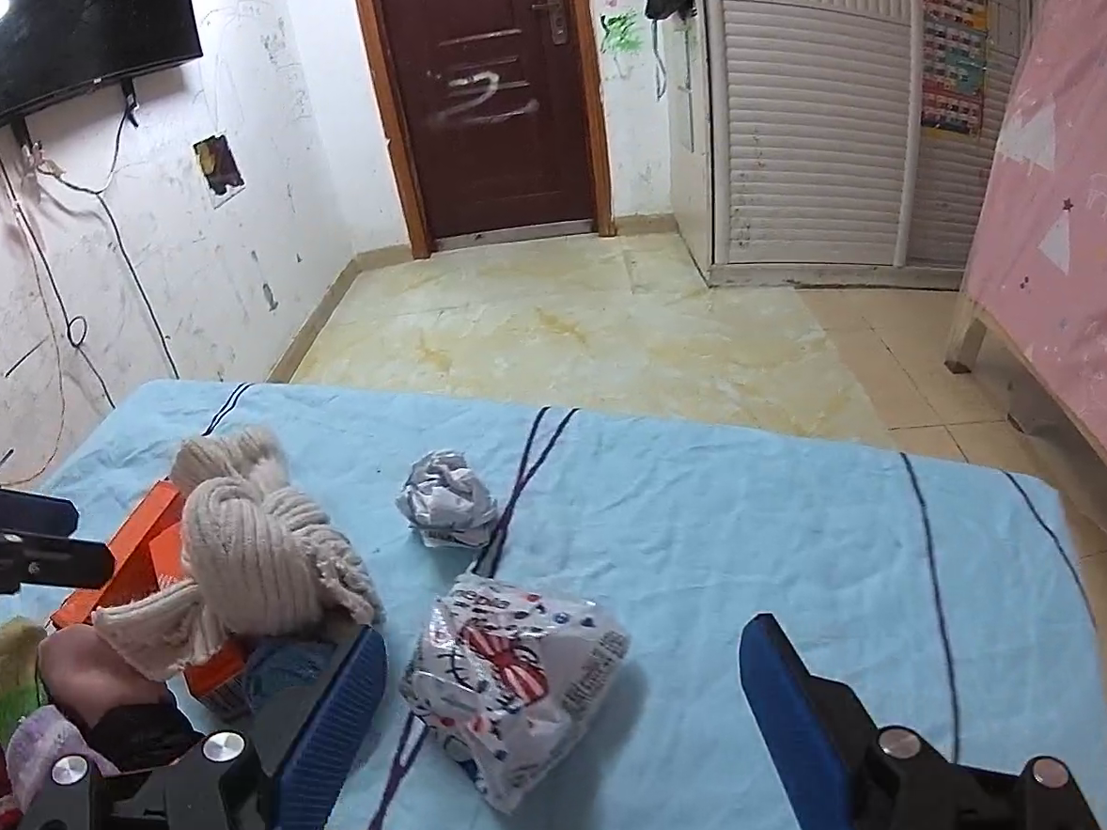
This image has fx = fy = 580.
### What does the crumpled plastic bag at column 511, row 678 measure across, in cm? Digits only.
5.3

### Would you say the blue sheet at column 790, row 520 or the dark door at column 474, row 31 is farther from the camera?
dark door

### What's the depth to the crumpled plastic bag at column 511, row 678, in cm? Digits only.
14.2

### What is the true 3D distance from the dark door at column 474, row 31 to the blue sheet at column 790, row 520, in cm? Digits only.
240.3

